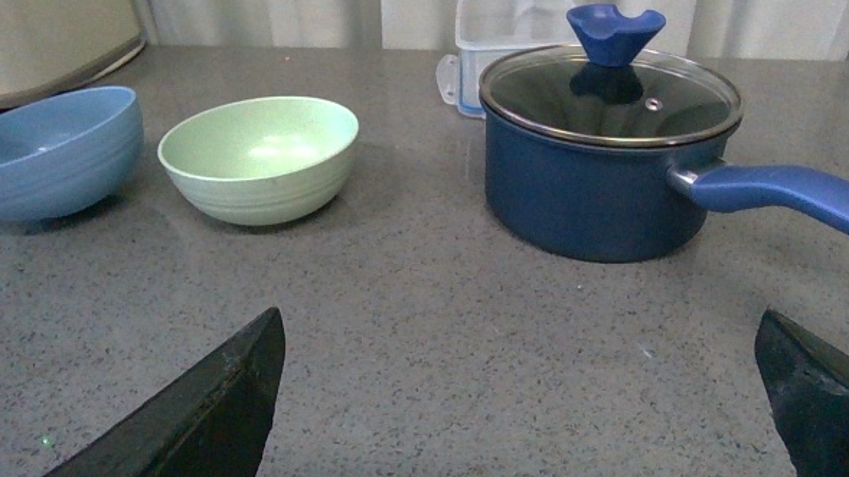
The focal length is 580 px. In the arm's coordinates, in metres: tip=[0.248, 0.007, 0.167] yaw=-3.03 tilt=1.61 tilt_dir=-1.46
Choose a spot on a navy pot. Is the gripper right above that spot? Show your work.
Navy pot: pixel (606, 167)
Going straight down, the gripper lands: below the picture
Offset right in the picture ≈ 0.069 m
Offset up in the picture ≈ 0.214 m
Picture right, in the arm's axes = (cos(yaw), sin(yaw)) = (cos(-3.03), sin(-3.03)) = (-0.994, -0.111)
Picture up, in the arm's axes = (-sin(yaw), cos(yaw)) = (0.111, -0.994)
Move = offset right × picture right + offset up × picture up = 0.069 × (-0.994, -0.111) + 0.214 × (0.111, -0.994) = (-0.045, -0.220) m
Target = tip + move = (0.248, 0.007) + (-0.045, -0.220) = (0.203, -0.213) m
Distance to move = √((-0.045)² + (-0.220)²) = 0.225 m
Lined up (within 0.02 m)? 0.225 ≥ 0.02, so no
